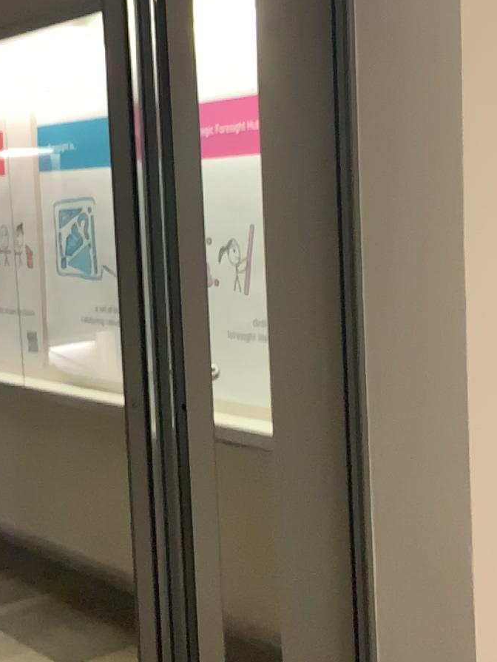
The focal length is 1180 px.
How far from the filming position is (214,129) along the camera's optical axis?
3.81 meters

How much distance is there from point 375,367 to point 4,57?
261 cm

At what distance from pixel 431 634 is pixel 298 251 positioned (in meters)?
0.92

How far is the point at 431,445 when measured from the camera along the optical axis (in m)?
2.56

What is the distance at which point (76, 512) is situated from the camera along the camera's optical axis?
4890mm

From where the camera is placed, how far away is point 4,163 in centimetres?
481

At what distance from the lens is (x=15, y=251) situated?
484 centimetres

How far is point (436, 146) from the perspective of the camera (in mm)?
2450

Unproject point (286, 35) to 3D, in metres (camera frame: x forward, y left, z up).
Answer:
(2.73, -0.09, 0.68)

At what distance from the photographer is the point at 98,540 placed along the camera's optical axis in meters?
4.82

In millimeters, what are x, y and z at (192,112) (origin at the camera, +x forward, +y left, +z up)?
(2623, 124, 486)

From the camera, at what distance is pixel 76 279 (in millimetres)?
4528

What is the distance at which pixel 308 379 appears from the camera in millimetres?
2880

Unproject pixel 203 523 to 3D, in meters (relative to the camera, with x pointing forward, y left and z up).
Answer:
(2.44, 0.09, -0.39)
